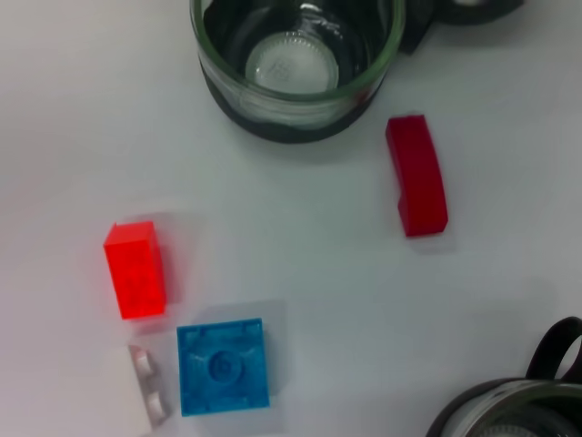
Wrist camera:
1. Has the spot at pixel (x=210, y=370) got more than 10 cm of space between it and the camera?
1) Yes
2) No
1
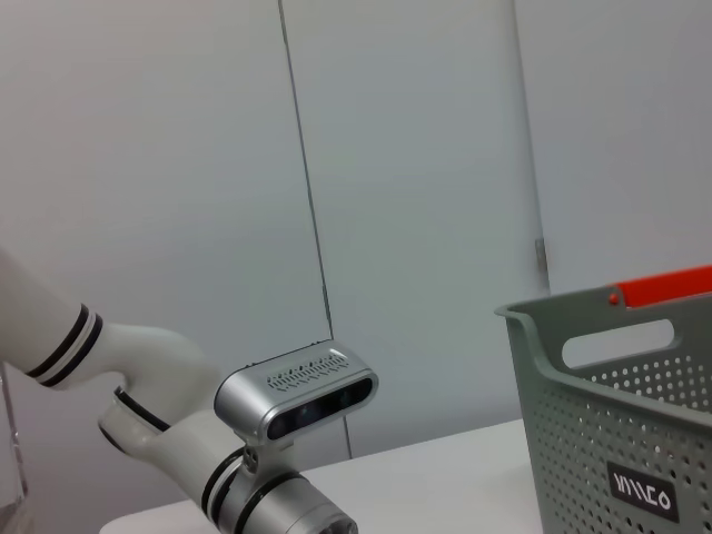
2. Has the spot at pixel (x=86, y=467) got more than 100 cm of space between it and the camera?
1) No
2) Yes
1
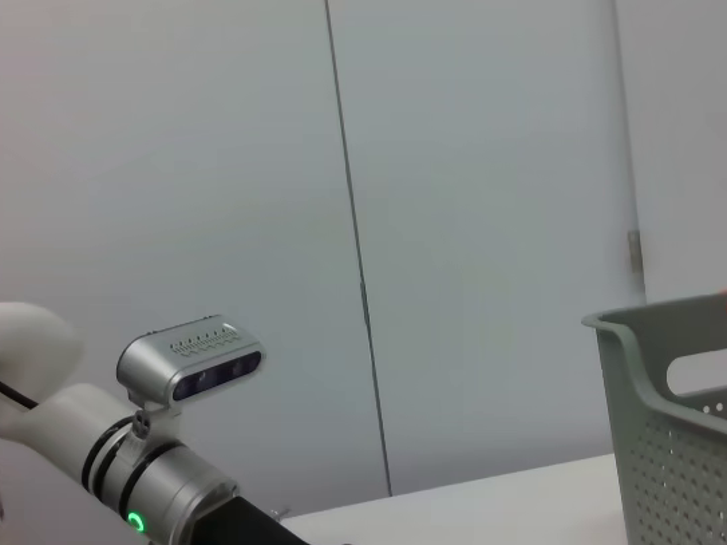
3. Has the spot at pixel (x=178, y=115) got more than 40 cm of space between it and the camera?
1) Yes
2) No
1
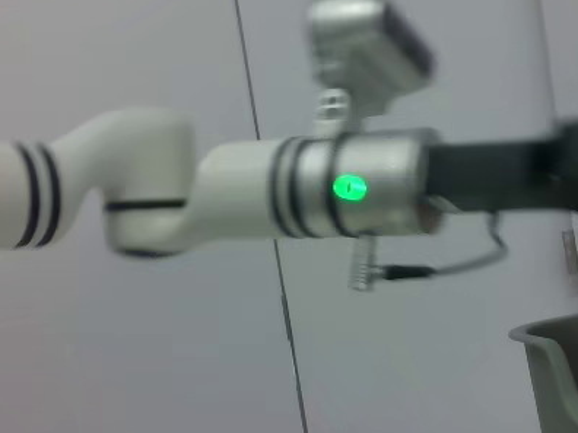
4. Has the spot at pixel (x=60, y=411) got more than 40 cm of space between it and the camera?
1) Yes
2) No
1
